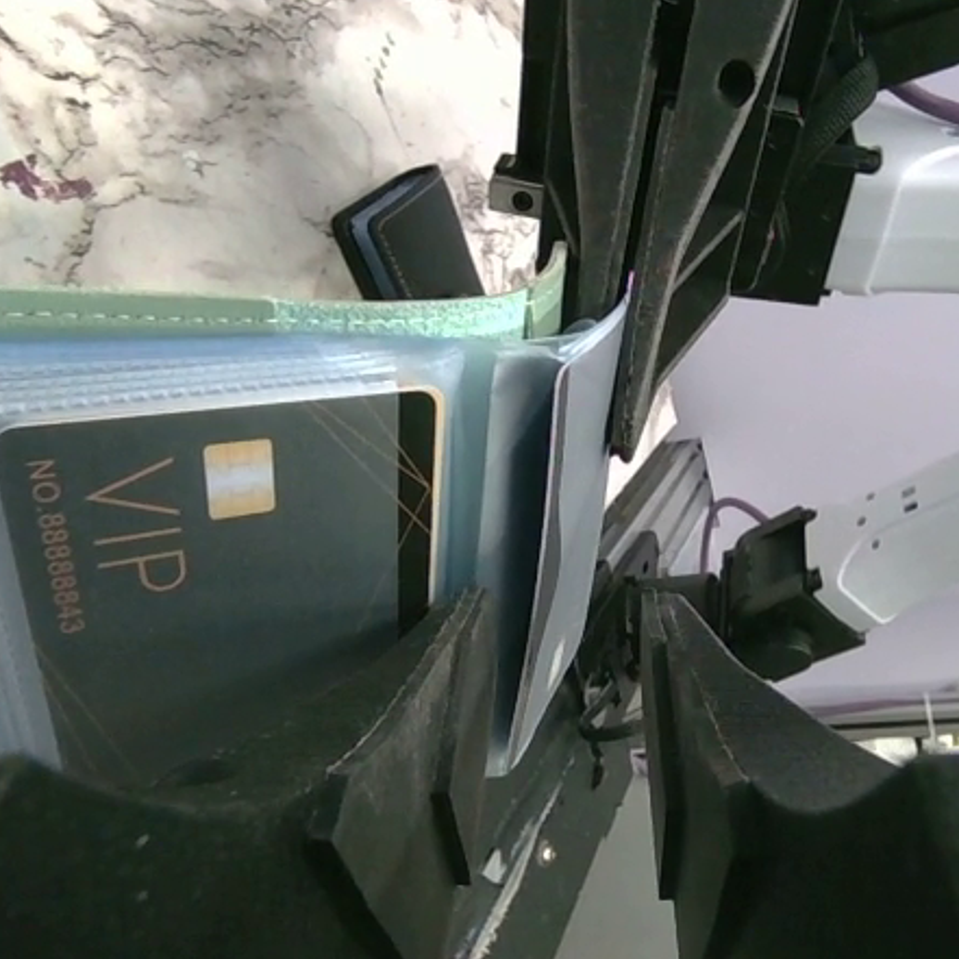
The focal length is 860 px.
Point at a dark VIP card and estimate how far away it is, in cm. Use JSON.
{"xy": [218, 559], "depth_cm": 10.7}
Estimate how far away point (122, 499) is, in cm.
9.8
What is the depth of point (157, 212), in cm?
24.0
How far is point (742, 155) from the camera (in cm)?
20.3
